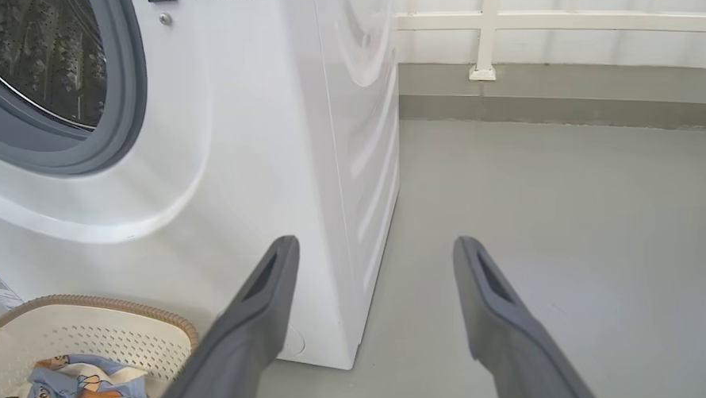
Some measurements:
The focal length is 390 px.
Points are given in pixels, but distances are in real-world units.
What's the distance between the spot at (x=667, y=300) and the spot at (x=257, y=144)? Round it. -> 0.60 metres
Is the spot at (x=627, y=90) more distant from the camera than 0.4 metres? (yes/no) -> Yes
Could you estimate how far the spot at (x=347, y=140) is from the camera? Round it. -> 0.37 metres
